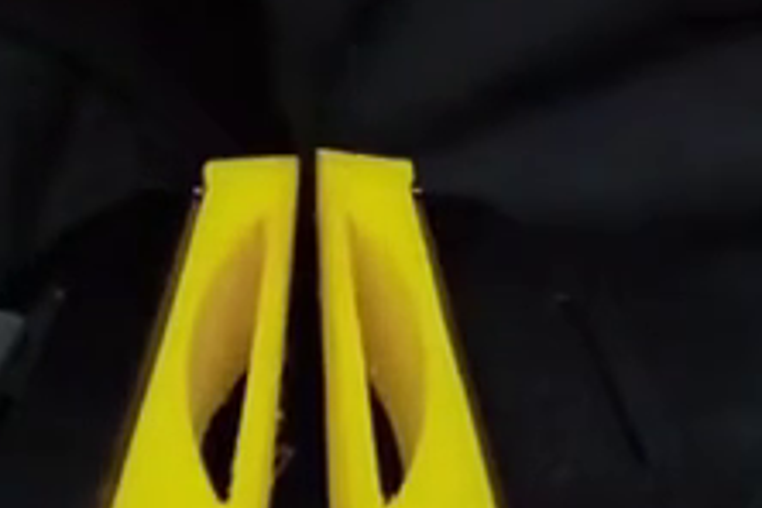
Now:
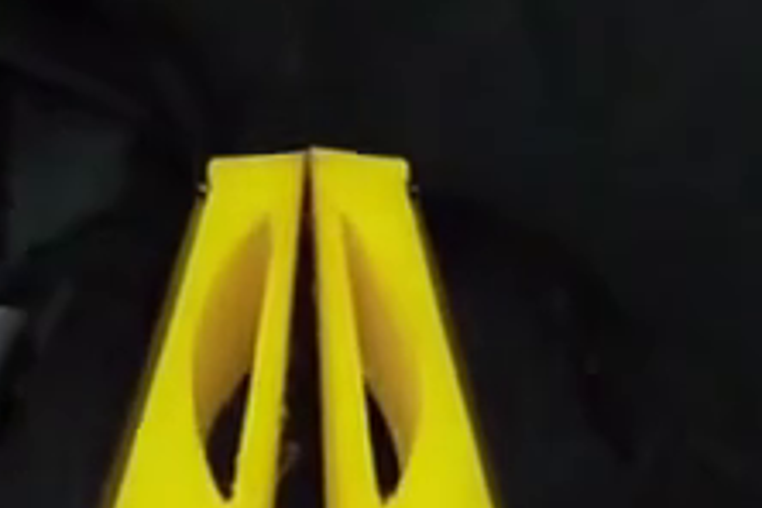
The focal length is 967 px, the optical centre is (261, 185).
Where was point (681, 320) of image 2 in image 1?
[651, 384]
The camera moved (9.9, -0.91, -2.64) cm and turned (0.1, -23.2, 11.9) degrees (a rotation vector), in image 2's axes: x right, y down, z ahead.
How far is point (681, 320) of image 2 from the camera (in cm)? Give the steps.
In image 1: (651, 384)
Lens distortion: too large to triangulate
Depth ≈ 20.0 cm
